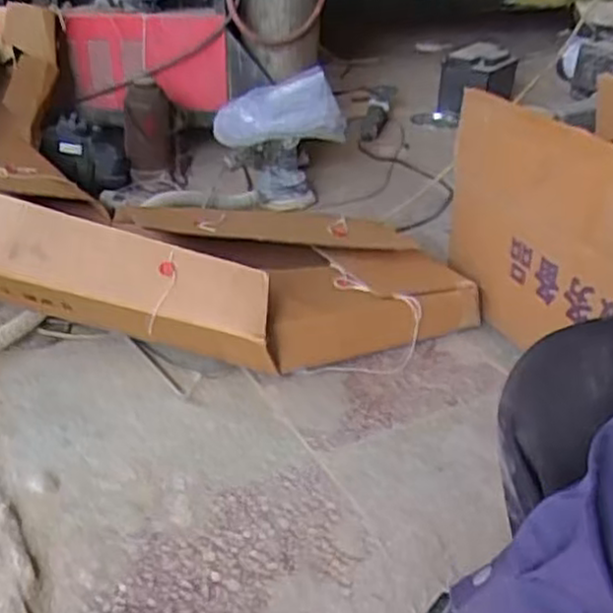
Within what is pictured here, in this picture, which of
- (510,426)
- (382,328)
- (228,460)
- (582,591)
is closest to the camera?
(582,591)

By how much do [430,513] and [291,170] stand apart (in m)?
0.983

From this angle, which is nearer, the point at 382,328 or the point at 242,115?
the point at 382,328

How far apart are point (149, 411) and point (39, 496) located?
223 millimetres

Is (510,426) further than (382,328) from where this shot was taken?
No

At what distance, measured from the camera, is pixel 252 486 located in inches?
40.66

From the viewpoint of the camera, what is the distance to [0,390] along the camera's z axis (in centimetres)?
118.8

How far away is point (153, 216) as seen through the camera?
153.2 cm

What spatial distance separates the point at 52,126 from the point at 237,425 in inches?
40.87

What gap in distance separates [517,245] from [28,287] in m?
0.771

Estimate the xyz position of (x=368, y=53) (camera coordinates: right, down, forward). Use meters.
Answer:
(0.216, -0.898, 2.750)

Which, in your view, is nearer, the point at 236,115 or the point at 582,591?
the point at 582,591

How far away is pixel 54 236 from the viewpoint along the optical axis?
1.139 metres

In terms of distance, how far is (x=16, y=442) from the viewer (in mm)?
1079

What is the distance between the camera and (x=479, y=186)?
127.8 centimetres

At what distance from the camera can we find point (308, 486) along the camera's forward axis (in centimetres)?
103.5

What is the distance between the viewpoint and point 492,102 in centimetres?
129.9

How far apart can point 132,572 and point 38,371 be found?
0.465m

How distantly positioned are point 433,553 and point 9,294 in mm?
761

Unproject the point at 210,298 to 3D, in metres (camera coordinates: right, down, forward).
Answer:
(-0.145, -0.012, 1.127)

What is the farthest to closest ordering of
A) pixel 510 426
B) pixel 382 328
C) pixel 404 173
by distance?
pixel 404 173 → pixel 382 328 → pixel 510 426

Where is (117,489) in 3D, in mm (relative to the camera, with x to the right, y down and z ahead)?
(-259, 251, 1010)

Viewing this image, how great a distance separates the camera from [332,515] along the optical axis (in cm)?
99.2
